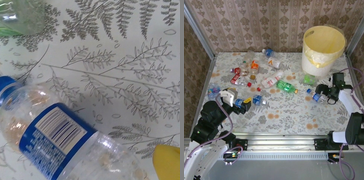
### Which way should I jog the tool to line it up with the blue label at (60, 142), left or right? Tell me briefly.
Should be left.

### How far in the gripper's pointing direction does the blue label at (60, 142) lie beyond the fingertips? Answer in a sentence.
The blue label at (60, 142) is 2.2 centimeters ahead.

